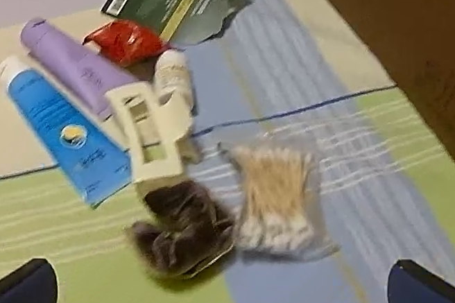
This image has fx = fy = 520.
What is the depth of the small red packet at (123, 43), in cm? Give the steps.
Physical span ≈ 3.5 cm
Edges: (113, 62), (136, 23)
Span in the image = √((136 - 113)² + (62 - 23)²) = 45 px
Distance from the camera = focal length · physical span / span in the image = 520 · 3.5 / 45 = 40.4 cm
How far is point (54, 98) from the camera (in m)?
0.36
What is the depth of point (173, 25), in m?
0.44
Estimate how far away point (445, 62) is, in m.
0.34
